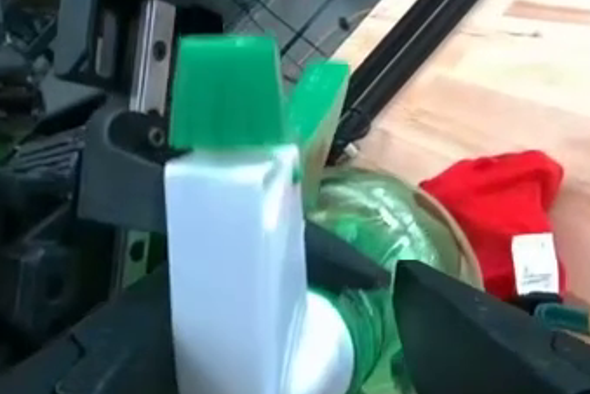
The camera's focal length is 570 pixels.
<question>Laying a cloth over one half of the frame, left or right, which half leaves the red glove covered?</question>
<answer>right</answer>
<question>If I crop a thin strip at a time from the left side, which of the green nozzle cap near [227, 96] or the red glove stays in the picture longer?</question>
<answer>the red glove</answer>
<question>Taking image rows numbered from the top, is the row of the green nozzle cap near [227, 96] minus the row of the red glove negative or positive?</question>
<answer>negative</answer>
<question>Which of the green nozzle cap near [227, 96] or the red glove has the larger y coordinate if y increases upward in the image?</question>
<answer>the green nozzle cap</answer>
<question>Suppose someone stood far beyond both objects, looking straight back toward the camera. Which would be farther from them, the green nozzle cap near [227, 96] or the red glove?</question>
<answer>the green nozzle cap</answer>
